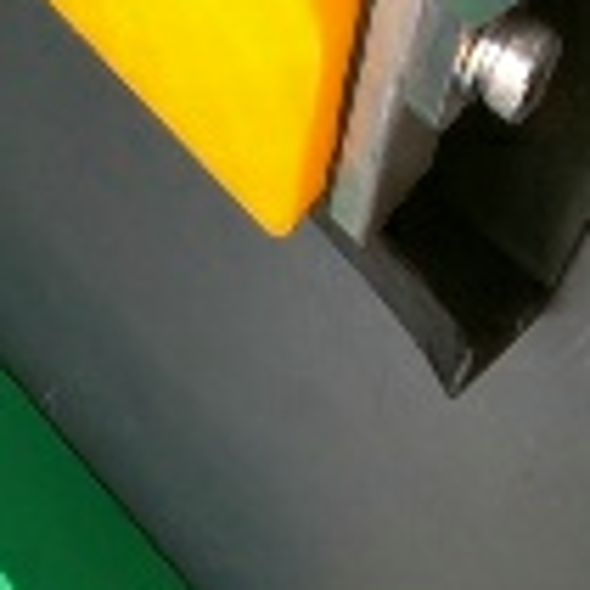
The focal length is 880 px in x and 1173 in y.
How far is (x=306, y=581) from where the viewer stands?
0.230m

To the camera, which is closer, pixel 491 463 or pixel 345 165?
pixel 345 165

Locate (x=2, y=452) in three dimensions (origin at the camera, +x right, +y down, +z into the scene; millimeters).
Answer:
(-81, 33, 237)

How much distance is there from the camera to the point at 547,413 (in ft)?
0.668

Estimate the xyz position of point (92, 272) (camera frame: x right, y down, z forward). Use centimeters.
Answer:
(-5.9, -0.5, 25.0)

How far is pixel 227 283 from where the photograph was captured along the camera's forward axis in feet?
0.763

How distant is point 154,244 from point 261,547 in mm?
67

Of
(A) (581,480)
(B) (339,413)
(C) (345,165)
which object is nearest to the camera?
(C) (345,165)

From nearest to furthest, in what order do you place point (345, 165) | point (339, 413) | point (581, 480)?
point (345, 165) < point (581, 480) < point (339, 413)

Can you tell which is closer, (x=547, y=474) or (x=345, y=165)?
(x=345, y=165)

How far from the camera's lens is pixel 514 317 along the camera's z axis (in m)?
0.165

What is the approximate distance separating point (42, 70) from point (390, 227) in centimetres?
13.8

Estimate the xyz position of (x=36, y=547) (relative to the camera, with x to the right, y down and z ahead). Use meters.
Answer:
(-0.066, 0.048, 0.220)

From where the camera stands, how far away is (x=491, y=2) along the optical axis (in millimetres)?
107

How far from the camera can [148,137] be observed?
9.41 inches

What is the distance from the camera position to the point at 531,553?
20.7 centimetres

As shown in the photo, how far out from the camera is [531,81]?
108 mm

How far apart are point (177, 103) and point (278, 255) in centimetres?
8.4

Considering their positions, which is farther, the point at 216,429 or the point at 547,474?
the point at 216,429

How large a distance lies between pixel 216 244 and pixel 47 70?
68 mm

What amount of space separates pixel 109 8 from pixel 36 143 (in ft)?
0.387

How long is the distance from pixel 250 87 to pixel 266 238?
9.9cm

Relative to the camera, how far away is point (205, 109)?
0.457 feet
